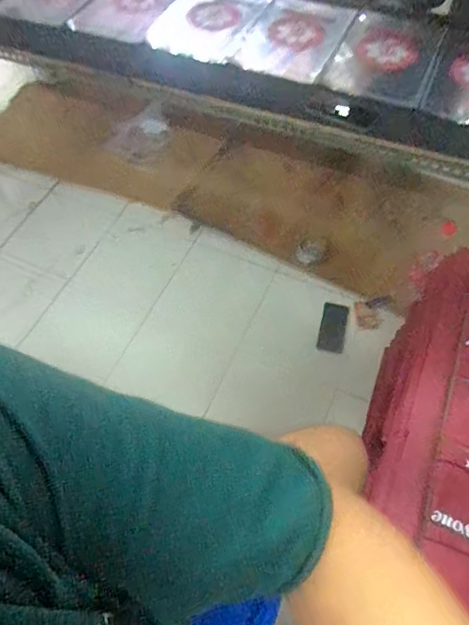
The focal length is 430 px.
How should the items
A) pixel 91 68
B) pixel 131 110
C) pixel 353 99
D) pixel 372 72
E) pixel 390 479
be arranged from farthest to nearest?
pixel 131 110
pixel 91 68
pixel 372 72
pixel 353 99
pixel 390 479

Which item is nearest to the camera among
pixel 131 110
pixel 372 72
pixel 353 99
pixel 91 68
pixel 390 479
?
pixel 390 479

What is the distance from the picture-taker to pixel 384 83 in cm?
120.6

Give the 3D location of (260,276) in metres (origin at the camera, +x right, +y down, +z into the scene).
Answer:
(0.089, -0.125, 1.488)

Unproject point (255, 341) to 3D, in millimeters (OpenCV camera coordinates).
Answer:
(68, 95, 1406)

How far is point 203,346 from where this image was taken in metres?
1.440

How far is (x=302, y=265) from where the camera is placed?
1454 mm

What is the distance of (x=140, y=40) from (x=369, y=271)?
3.154ft

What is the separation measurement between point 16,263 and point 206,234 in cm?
69.6

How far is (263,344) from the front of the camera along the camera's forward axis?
1.393 meters

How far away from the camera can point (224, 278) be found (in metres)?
1.497

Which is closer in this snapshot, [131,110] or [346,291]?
[346,291]

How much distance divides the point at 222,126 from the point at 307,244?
470mm

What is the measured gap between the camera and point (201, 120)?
133.9cm

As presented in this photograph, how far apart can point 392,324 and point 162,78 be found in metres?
1.005

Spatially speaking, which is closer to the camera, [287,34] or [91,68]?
[287,34]

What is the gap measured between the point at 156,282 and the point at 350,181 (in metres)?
0.727

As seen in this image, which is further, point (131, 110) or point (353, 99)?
point (131, 110)

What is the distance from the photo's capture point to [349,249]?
144.3cm

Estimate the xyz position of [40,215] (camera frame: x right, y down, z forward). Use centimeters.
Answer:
(-68.2, -34.3, 152.6)

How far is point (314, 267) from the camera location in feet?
4.709

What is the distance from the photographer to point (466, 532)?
0.535 m

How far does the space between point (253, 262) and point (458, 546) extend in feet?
3.641
